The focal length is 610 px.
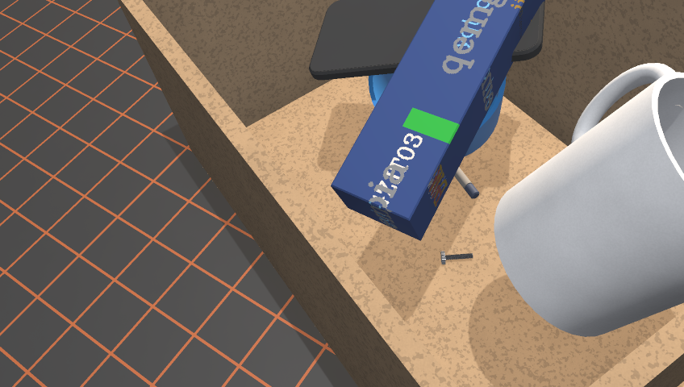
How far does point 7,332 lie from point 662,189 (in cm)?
45.0

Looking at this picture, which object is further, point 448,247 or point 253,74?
point 253,74

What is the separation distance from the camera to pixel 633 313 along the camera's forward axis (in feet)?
0.889

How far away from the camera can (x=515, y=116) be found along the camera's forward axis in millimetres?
521

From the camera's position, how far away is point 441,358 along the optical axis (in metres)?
0.405

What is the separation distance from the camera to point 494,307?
0.422 m

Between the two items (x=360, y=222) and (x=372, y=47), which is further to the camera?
(x=360, y=222)

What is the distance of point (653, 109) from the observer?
0.236 metres

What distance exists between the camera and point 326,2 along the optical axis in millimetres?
510

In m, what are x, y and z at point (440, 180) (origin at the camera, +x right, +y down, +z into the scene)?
(0.052, -0.007, 0.328)

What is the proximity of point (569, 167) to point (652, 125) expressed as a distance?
44 millimetres

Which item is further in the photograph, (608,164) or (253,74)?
(253,74)

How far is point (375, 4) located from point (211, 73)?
0.148 m

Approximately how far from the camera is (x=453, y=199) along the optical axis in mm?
479

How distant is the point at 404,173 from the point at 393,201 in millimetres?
16

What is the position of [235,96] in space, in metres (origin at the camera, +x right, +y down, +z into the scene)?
(-0.091, -0.082, 0.520)

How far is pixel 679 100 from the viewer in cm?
27.6
